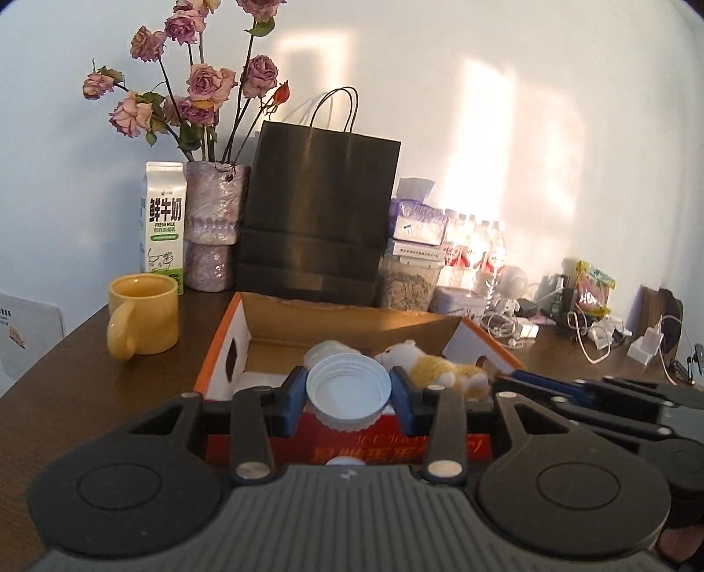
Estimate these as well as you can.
What is the direct line distance between the black paper bag at (319, 211) and the white screw lid at (348, 393)?
A) 0.481 m
B) 0.679 m
C) 0.959 m
Answer: A)
What depth does the camera see the yellow mug at (143, 321) at?
A) 0.153 m
B) 0.328 m
Answer: B)
Which has the larger depth value, the milk carton at (163, 220) or the white screw lid at (348, 393)?
A) the white screw lid
B) the milk carton
Answer: B)
If I'm looking through this camera, how far away is pixel (147, 268)?
A) 0.998 m
B) 0.480 m
Answer: B)
What is the true 3D distance from the milk carton at (163, 220) to the yellow mug at (143, 321)?
A) 0.439 m
B) 0.225 m
Answer: B)
